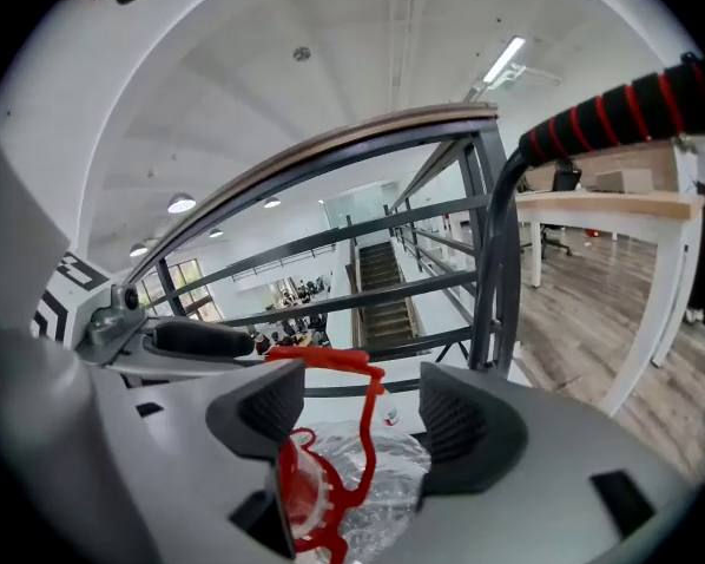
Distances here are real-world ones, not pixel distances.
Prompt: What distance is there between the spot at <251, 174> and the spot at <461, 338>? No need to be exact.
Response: Roughly 29 inches

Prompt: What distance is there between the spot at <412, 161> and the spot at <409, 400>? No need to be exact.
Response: Roughly 261 inches

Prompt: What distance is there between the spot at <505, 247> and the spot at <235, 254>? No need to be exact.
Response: Roughly 355 inches

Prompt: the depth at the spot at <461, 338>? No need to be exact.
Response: Roughly 18 inches

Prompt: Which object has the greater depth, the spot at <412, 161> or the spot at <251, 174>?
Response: The spot at <412, 161>

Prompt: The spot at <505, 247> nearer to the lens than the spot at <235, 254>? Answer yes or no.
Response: Yes

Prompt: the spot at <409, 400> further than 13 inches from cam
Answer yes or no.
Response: Yes

